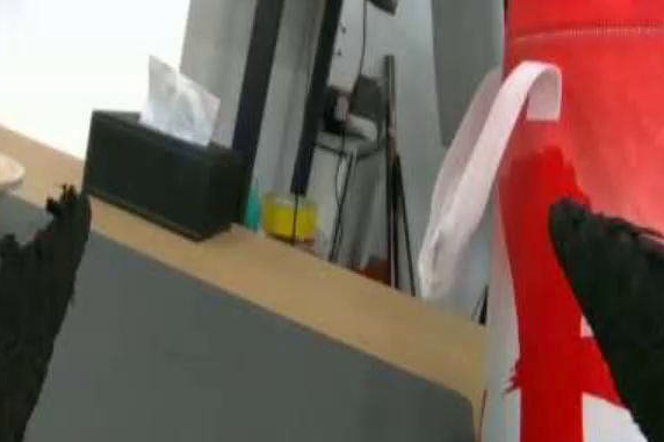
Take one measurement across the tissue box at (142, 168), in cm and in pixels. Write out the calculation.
Real size ≈ 26.4 cm
Edge pixels: (88, 148), (242, 206)
Apparent size = √((242 − 88)² + (206 − 148)²) = 165 px
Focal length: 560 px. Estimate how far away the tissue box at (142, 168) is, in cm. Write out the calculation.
Depth = focal length × real size / apparent size = 560 × 26.4 / 165 = 89.6 cm
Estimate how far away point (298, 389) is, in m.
0.52
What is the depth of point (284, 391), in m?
0.51
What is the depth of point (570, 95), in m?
0.28
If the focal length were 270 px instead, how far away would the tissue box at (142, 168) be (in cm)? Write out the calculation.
Depth = focal length × real size / apparent size = 270 × 26.4 / 165 = 43.2 cm
